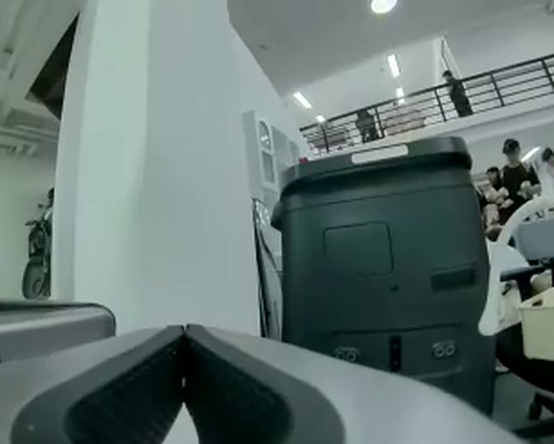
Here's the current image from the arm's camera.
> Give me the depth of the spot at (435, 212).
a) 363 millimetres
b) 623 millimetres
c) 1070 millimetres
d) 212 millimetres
b
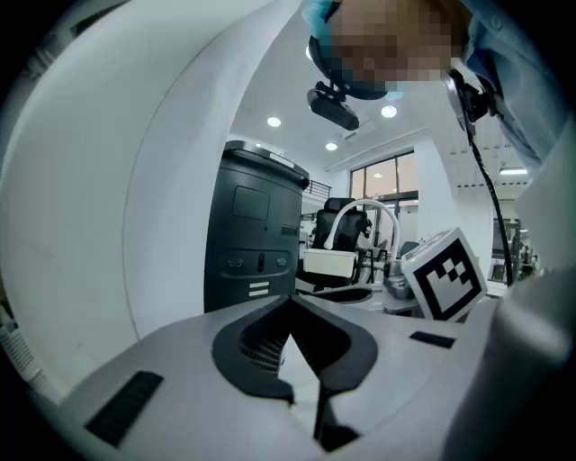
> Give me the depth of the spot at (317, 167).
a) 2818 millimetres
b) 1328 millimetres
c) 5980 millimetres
c
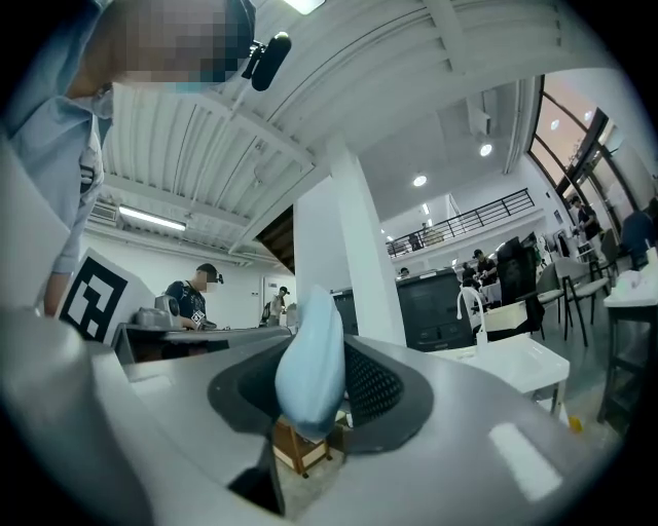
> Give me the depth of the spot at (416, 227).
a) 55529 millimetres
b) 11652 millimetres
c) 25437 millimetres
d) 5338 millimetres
d
